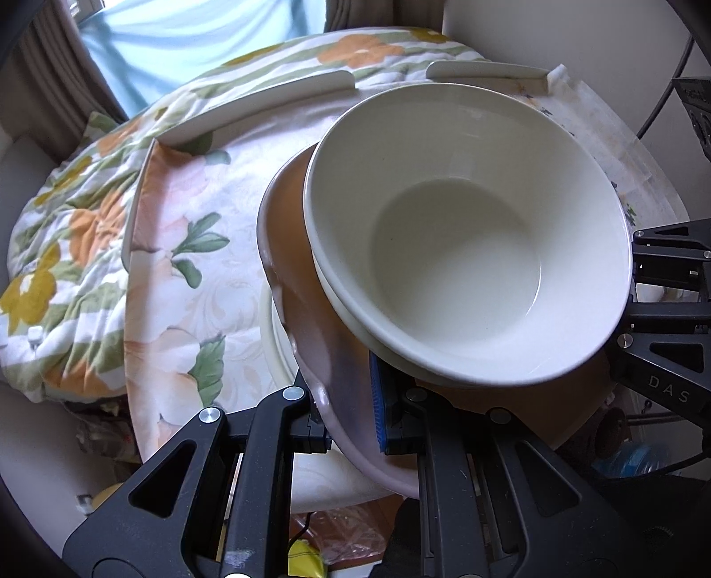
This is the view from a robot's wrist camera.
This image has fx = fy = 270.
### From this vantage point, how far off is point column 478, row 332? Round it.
about 9 cm

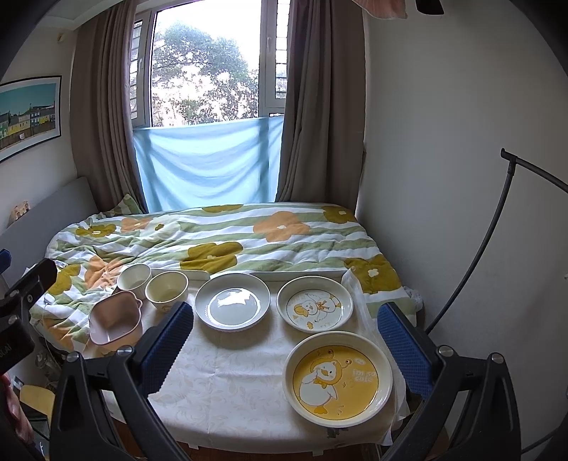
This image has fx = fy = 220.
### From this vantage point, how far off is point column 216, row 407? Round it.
about 28 cm

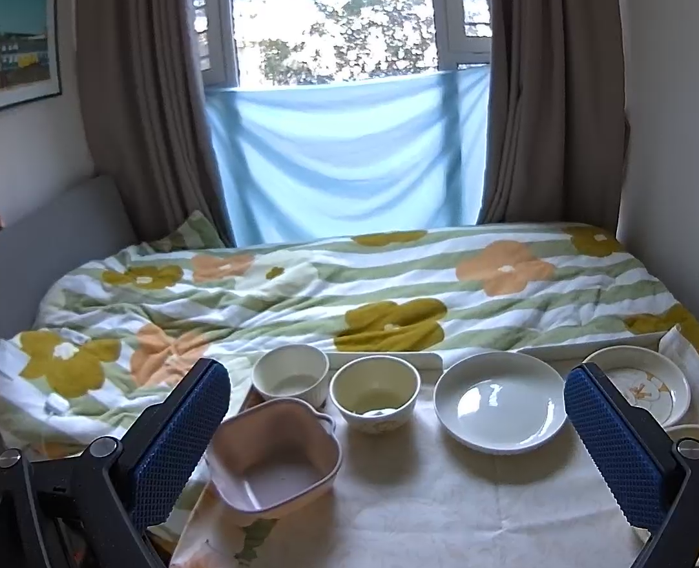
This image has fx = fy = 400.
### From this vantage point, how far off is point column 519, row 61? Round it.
about 116 cm

